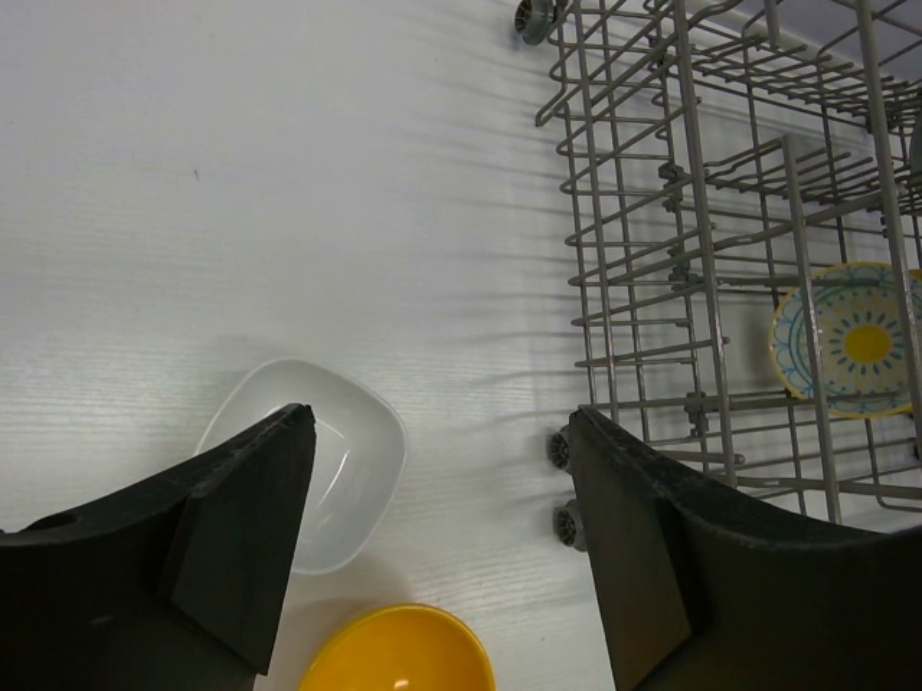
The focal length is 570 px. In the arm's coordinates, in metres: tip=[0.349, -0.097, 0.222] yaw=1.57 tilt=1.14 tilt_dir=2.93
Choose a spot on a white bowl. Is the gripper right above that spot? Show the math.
White bowl: at (360, 457)
Spot straight below the gripper: (307, 447)
Offset right in the image ≈ 0.030 m
Offset up in the image ≈ -0.006 m
Image right, in the arm's axes = (cos(yaw), sin(yaw)) = (cos(1.57), sin(1.57)) = (0.001, 1.000)
Image up, in the arm's axes = (-sin(yaw), cos(yaw)) = (-1.000, 0.001)
Move = offset right · image right + offset up · image up = 0.030 · (0.001, 1.000) + (-0.006) · (-1.000, 0.001) = (0.006, 0.030) m
Goal = tip + move = (0.349, -0.097) + (0.006, 0.030) = (0.355, -0.067) m
Distance to move = √(0.006² + 0.030²) = 0.031 m
Lined up (within 0.02 m)? 0.031 ≥ 0.02, so no
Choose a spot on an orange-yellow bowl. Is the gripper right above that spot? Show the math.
Orange-yellow bowl: at (401, 647)
Spot straight below the gripper: (307, 447)
Offset right in the image ≈ 0.053 m
Offset up in the image ≈ -0.112 m
Image right, in the arm's axes = (cos(yaw), sin(yaw)) = (cos(1.57), sin(1.57)) = (0.001, 1.000)
Image up, in the arm's axes = (-sin(yaw), cos(yaw)) = (-1.000, 0.001)
Move = offset right · image right + offset up · image up = 0.053 · (0.001, 1.000) + (-0.112) · (-1.000, 0.001) = (0.112, 0.053) m
Goal = tip + move = (0.349, -0.097) + (0.112, 0.053) = (0.461, -0.044) m
Distance to move = √(0.112² + 0.053²) = 0.124 m
Lined up (within 0.02 m)? 0.124 ≥ 0.02, so no
